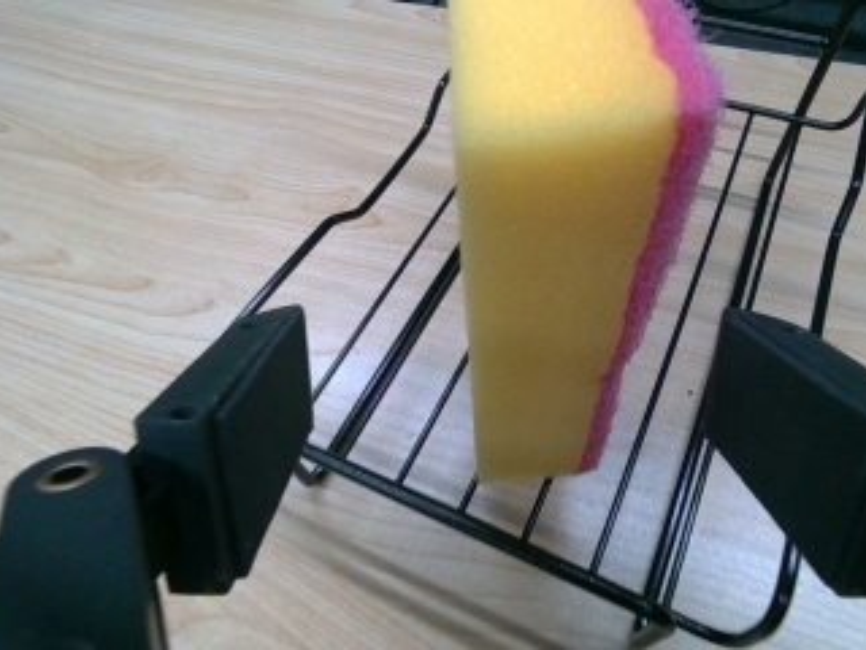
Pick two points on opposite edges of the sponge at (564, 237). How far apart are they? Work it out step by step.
Actual size ≈ 2.8 cm
Opposite edges: (461, 241), (680, 233)
Apparent size = √((680 − 461)² + (241 − 233)²) = 219 px
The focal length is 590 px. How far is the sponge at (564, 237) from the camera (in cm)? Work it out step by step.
Depth = focal length × actual size ÷ apparent size = 590 × 2.8 ÷ 219 = 7.5 cm
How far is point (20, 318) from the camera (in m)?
0.24
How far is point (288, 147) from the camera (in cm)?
29.2
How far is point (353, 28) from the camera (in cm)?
35.1
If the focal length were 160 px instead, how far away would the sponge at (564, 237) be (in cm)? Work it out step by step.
Depth = focal length × actual size ÷ apparent size = 160 × 2.8 ÷ 219 = 2.0 cm
